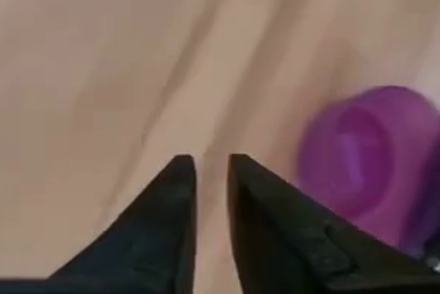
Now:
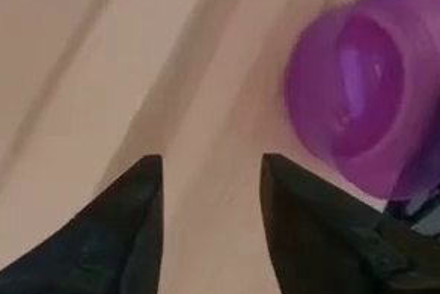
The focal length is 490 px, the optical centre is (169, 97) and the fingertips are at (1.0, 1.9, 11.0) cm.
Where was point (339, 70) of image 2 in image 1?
[341, 148]
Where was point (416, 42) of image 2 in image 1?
[401, 127]
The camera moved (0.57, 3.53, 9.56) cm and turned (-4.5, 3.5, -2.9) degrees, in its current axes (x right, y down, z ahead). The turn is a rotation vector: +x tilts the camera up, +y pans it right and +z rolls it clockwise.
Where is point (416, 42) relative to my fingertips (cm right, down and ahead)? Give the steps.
Match in image 1: (401, 127)
Lens distortion: small
Corrected for the turn = (401, 127) rotated by (4.5, -3.5, 2.9) degrees = (364, 99)
Parallax in y = 99 - 42 = 57 px
Pixels from centre = 99 - 97 = 2 px
Depth = (focal length × move down - pixels from centre × move ahead) / parallax = (490 × 3.53 - 2 × 9.56) / 57 = (1729.7 - 19.12) / 57 = 1710.58 / 57 = 30.0 cm
Right of the camera ≈ 15.3 cm
Down from the camera ≈ -3.3 cm
Offset = (right, down, depth) - fingertips = (15.3, -3.3, 30.0) - (1.0, 1.9, 11.0) = (14.3, -5.2, 19.0) cm
If I closed now, would that point be between the fingertips? no
